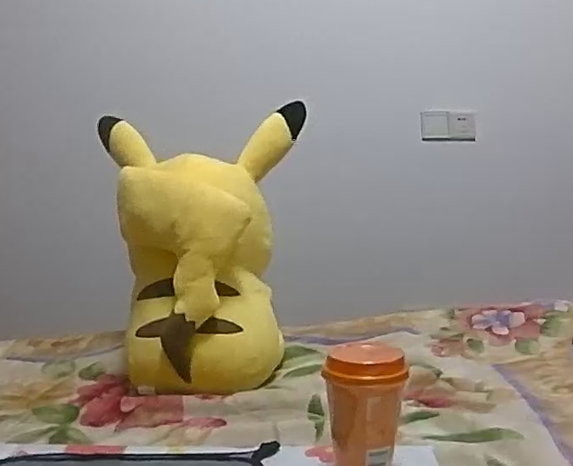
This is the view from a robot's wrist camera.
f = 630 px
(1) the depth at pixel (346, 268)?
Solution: 1.94 m.
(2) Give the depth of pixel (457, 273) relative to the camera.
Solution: 1.94 m.
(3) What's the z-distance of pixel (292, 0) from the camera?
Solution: 1.86 m.
